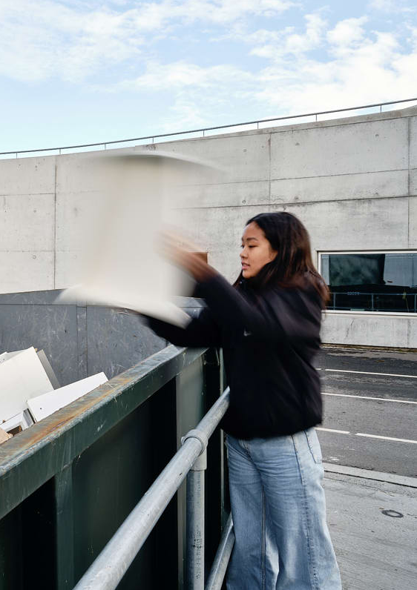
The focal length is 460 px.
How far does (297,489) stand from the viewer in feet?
5.72

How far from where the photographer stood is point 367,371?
955 cm

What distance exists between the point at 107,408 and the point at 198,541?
0.67 m

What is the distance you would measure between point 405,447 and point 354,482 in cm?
172

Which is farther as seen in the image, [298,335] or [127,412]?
[298,335]

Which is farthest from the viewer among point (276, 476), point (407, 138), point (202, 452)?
point (407, 138)

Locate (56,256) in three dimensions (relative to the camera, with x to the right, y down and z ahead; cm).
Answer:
(-495, -126, 1489)

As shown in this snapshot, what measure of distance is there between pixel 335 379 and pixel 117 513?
806cm

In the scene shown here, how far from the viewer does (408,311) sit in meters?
12.2

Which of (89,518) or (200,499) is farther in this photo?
(200,499)

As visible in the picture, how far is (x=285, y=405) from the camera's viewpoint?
1684 millimetres

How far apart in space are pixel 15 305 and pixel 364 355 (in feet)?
32.4

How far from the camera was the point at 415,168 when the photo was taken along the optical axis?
462 inches

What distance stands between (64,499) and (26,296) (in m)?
2.63

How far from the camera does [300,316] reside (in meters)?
1.58

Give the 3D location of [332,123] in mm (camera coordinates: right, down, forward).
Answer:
(3376, -4667, 12471)

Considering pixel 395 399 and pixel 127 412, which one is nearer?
pixel 127 412

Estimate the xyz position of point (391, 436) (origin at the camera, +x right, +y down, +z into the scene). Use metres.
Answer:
(2.26, 1.75, 5.68)

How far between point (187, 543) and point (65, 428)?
81 cm

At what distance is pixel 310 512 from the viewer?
1748mm

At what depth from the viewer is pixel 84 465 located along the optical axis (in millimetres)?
1092

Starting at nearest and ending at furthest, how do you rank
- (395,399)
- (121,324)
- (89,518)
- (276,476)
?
(89,518), (276,476), (121,324), (395,399)

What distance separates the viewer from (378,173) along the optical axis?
12.1 meters
